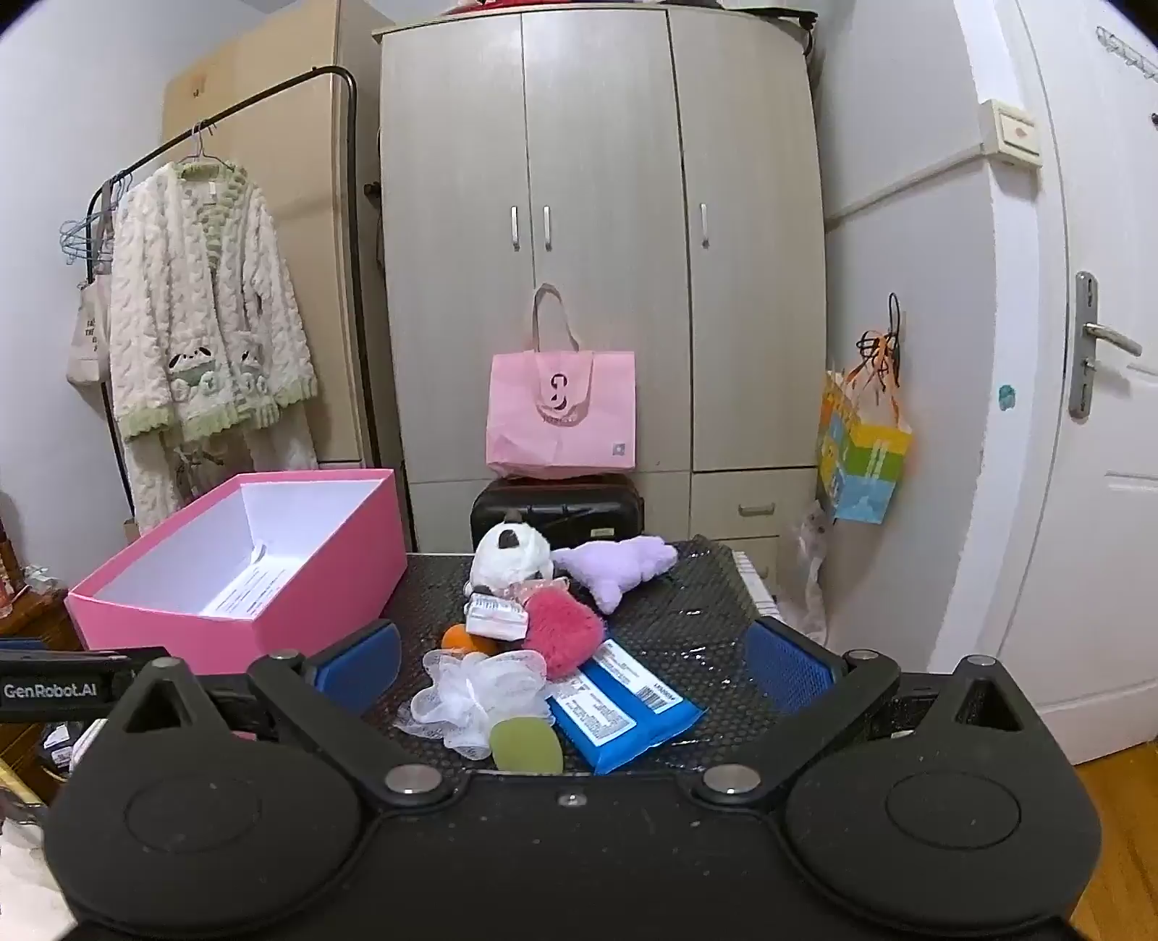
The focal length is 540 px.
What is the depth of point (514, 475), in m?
1.171
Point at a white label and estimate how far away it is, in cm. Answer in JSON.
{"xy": [588, 707], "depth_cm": 34.0}
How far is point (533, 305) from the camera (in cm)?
116.2
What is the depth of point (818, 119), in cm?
104.4
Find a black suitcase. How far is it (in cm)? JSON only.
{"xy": [577, 511], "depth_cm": 109.1}
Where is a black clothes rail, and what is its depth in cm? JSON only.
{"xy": [319, 70], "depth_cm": 79.0}
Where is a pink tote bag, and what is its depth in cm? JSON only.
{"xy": [561, 413], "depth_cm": 112.9}
